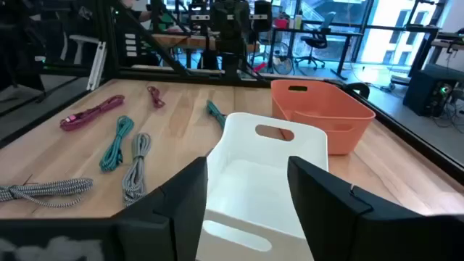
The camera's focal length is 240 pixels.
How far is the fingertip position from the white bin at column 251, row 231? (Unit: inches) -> 3.8 inches
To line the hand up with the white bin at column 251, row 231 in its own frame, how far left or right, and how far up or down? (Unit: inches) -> right: 0.2 inches / down: 3.3 inches
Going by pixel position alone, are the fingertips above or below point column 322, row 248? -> above
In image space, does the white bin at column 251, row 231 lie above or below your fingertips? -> below
